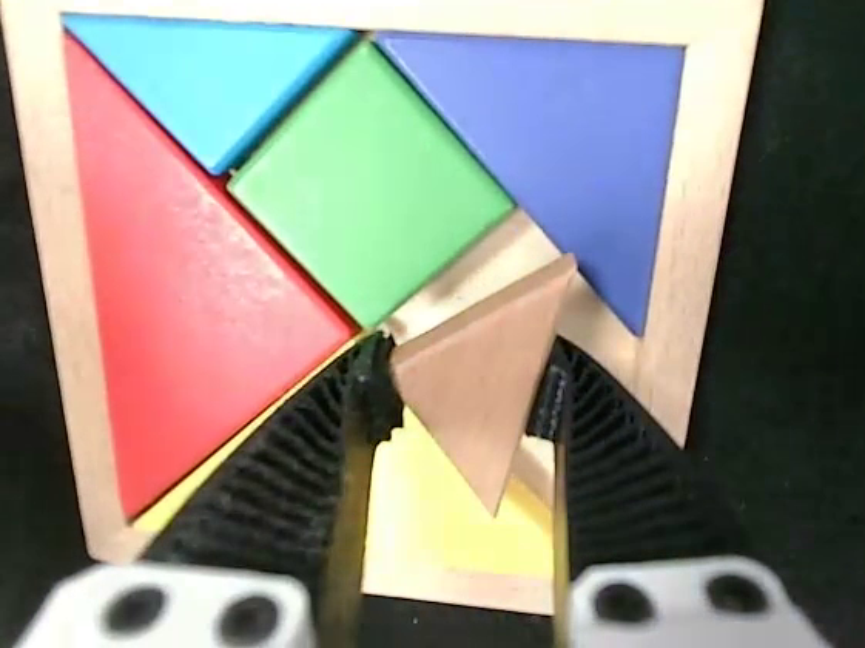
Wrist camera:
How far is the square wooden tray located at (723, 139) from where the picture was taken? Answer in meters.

0.114 m

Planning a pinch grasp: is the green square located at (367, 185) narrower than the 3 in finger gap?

Yep

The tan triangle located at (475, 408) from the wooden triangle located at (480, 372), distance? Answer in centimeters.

0.7 cm

